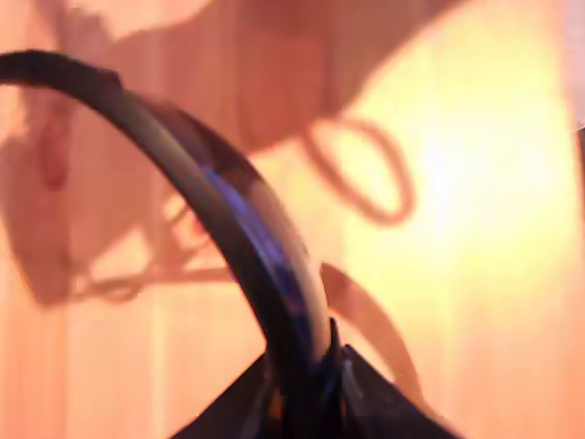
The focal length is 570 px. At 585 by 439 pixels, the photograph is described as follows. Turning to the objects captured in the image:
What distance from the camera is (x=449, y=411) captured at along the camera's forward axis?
0.208 metres

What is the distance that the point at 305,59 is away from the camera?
0.249m

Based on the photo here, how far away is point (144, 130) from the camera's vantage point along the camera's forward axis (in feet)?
0.308

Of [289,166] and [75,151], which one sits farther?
[75,151]

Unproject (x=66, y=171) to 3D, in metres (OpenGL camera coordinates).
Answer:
(-0.112, 0.024, -0.288)

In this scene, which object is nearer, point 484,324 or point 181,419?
point 484,324

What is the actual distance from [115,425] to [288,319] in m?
0.197

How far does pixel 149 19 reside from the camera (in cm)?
28.3

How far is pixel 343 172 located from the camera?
236mm

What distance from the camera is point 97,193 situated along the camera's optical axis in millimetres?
280

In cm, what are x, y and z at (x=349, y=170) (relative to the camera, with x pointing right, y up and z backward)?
(2.3, 2.0, -23.5)

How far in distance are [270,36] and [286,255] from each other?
17.7 centimetres

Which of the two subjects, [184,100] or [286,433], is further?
[184,100]

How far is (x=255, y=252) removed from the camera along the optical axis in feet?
0.302

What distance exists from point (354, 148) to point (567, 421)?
0.411 ft

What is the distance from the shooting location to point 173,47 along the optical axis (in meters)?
0.275

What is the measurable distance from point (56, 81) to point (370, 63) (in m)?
0.159
